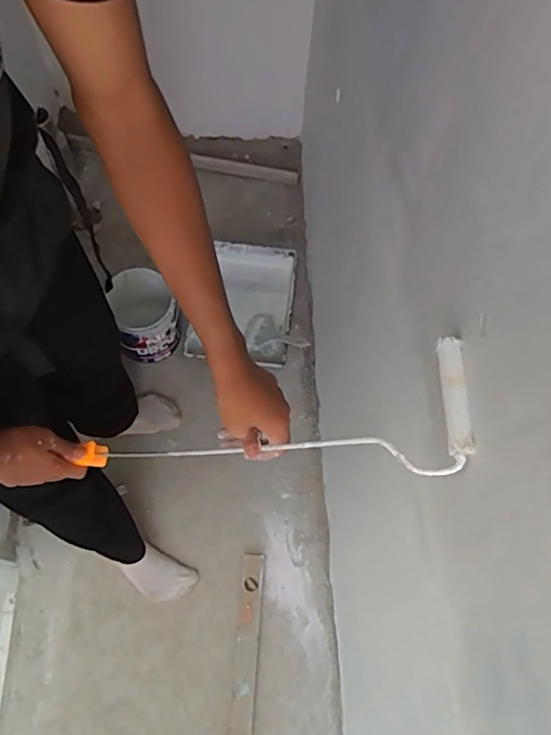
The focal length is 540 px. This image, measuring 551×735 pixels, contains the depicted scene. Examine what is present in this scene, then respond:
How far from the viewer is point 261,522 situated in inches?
54.69

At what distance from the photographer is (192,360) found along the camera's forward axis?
1.55 meters

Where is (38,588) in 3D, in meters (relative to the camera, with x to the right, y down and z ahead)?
(-0.584, 0.545, 1.273)

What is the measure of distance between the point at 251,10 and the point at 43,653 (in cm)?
179.6

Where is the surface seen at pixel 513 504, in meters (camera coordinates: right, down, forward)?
(0.194, 0.113, 0.444)

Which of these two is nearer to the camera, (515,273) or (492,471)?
(515,273)

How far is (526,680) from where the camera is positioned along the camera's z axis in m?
0.42

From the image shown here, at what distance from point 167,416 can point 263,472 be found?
31.1 cm

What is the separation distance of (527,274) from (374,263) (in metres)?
0.47

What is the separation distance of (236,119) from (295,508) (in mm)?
1229

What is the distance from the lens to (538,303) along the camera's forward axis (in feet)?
1.31

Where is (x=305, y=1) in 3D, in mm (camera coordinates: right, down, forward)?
(76, -978, 1542)

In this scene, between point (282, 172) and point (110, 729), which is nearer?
point (110, 729)

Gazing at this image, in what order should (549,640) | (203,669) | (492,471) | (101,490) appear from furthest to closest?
1. (203,669)
2. (101,490)
3. (492,471)
4. (549,640)

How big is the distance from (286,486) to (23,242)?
1.02m

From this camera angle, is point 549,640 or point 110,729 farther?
point 110,729

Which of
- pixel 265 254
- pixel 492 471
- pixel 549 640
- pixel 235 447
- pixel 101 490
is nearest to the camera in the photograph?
pixel 549 640

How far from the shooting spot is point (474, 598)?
0.51 m

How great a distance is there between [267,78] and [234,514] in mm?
1284

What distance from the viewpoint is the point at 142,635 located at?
49.83 inches

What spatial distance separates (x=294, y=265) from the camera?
1.68m

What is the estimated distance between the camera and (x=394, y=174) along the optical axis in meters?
0.77

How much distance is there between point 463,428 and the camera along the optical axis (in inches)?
20.33
